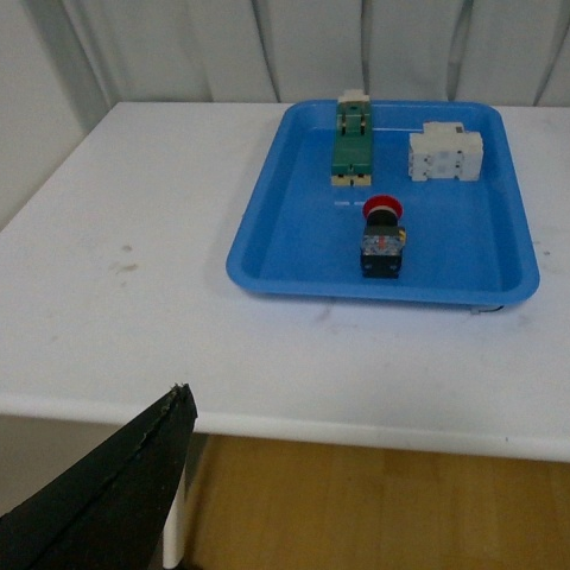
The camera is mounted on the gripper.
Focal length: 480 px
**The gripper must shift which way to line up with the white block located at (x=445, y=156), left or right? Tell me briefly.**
My answer: right.

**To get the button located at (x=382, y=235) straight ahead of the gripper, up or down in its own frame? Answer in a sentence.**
In the gripper's own frame, the vertical direction toward the button located at (x=382, y=235) is down.

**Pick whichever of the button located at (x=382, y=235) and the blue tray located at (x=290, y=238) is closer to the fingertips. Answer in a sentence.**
The button is the nearer one.

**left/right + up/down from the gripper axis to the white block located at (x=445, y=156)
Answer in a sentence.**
You'd move 0.109 meters to the right and 0.057 meters down.

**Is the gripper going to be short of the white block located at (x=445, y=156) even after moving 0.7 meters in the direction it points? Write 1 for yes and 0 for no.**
0

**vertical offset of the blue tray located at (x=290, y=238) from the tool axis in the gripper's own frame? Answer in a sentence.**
The TCP, moving up or down in the gripper frame to center on the blue tray located at (x=290, y=238), needs to go 0.120 meters down.

